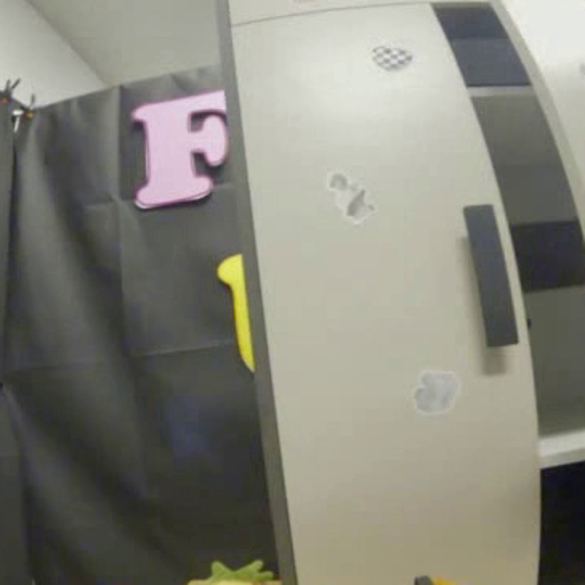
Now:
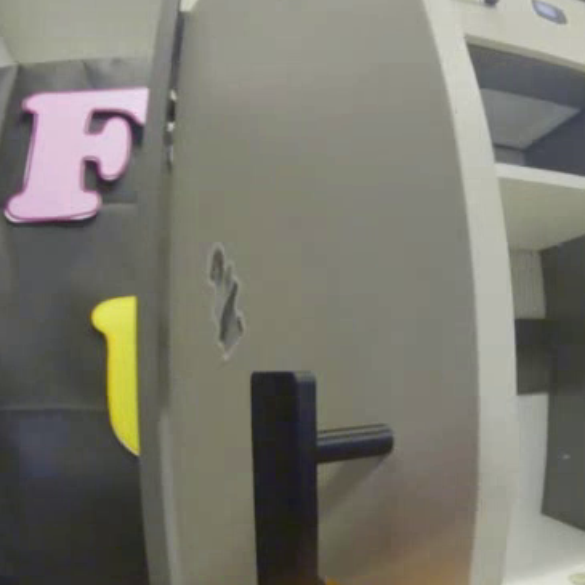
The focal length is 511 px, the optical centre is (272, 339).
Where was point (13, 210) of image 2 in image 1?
[141, 199]
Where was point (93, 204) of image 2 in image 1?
[206, 186]
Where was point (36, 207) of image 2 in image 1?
[159, 194]
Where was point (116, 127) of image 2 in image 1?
[213, 123]
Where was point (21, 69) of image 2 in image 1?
[122, 89]
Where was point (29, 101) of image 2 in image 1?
[136, 113]
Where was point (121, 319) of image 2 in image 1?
[236, 269]
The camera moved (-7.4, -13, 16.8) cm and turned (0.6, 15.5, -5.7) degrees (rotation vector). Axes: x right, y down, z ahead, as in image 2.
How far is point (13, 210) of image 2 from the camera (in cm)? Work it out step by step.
Match in image 1: (141, 199)
Lens distortion: too large to triangulate
Depth by eye ≈ 85.5 cm
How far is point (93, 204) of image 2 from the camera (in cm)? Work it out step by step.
Match in image 1: (206, 186)
Lens distortion: too large to triangulate
Depth by eye ≈ 89.2 cm
